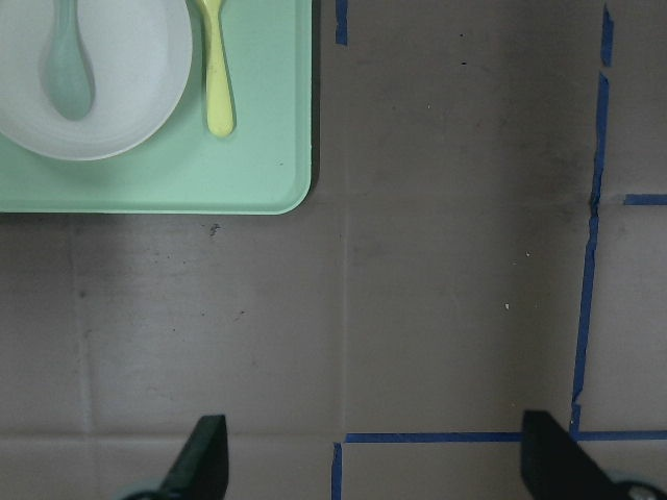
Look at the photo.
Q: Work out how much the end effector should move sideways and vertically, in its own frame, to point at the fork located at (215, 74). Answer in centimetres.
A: Left by 11.8 centimetres, up by 18.6 centimetres.
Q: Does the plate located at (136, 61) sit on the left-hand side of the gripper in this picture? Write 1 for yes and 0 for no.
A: 1
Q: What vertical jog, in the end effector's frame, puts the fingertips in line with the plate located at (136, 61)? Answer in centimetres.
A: Up by 19.7 centimetres.
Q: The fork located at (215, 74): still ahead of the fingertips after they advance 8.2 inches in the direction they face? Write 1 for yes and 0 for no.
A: 1
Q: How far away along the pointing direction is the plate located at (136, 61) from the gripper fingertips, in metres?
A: About 0.279 metres.
